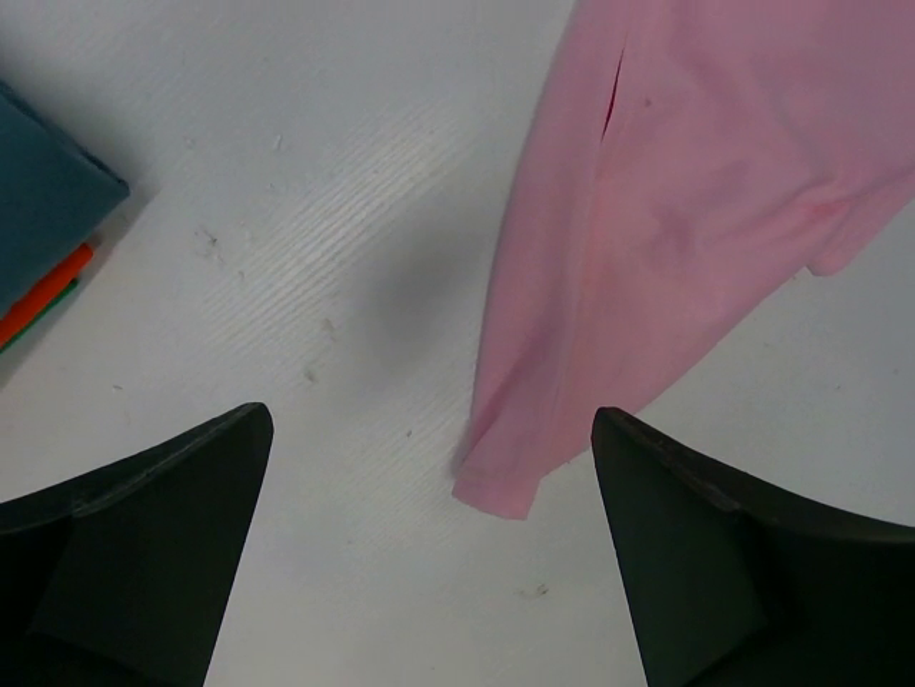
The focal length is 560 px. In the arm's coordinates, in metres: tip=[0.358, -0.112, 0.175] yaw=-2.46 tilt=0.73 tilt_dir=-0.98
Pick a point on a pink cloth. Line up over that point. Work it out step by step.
Pink cloth: at (751, 158)
Going straight down, the gripper lands at: (418, 339)
Gap right in the image ~ 0.175 m
Gap up in the image ~ 0.095 m
Image right, in the arm's axes = (cos(yaw), sin(yaw)) = (cos(-2.46), sin(-2.46)) = (-0.777, -0.630)
Image up, in the arm's axes = (-sin(yaw), cos(yaw)) = (0.630, -0.777)
Move = gap right * image right + gap up * image up = 0.175 * (-0.777, -0.630) + 0.095 * (0.630, -0.777) = (-0.076, -0.184) m
Goal = tip + move = (0.358, -0.112) + (-0.076, -0.184) = (0.282, -0.296) m
Length of the move = sqrt((-0.076)**2 + (-0.184)**2) = 0.199 m
Lined up to begin with (within 0.02 m)? 0.199 >= 0.02, so no
